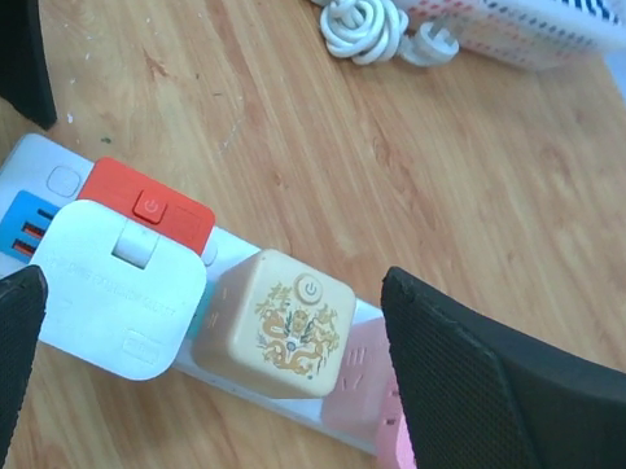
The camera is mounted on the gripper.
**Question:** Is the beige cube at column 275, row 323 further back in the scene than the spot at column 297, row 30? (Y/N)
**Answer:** N

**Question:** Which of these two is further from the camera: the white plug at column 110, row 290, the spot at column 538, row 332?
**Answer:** spot at column 538, row 332

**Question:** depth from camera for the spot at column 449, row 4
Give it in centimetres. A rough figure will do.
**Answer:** 43

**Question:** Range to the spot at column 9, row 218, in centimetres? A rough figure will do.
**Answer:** 26

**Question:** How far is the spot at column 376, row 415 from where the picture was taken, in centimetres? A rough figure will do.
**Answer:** 27

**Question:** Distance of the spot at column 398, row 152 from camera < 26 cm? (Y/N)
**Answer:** N

